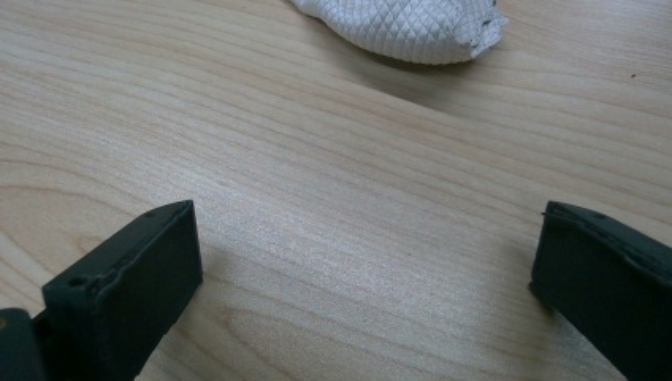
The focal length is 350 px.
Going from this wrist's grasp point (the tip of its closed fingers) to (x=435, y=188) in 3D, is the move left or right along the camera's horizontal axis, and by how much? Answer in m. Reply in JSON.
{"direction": "right", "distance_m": 0.022}

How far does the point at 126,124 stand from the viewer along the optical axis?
0.393 ft

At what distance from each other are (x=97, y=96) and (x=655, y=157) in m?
0.193

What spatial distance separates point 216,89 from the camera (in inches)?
4.96

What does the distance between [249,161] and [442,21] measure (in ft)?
0.246

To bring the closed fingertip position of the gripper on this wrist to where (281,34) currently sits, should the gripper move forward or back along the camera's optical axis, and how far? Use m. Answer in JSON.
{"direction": "forward", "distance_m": 0.026}

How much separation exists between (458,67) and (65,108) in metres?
0.145

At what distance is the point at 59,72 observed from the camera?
131 mm

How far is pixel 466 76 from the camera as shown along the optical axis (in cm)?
12.7

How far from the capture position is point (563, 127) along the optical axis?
0.382 feet

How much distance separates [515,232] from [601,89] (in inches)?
2.74

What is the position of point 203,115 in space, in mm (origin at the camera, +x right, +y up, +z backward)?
(-46, 26, -121)

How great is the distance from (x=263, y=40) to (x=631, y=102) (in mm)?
138

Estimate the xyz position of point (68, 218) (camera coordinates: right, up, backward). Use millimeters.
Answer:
(-81, -9, -104)

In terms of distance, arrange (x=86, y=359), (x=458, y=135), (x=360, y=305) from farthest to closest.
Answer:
(x=458, y=135) → (x=360, y=305) → (x=86, y=359)

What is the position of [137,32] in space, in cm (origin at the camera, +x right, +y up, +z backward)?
(-8.1, 6.5, -14.0)

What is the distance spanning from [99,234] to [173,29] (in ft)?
0.290

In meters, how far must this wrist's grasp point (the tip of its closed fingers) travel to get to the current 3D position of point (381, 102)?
0.040

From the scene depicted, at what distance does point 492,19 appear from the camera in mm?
119

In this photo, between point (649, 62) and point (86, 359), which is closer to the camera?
point (86, 359)

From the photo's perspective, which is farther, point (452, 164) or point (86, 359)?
point (452, 164)

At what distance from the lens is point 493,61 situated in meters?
0.131

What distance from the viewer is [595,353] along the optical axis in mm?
85

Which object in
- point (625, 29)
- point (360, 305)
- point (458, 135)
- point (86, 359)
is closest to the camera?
point (86, 359)

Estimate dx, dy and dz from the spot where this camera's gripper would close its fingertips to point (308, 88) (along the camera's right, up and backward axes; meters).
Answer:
(-0.019, 0.044, -0.013)

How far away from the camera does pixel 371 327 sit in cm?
8.9
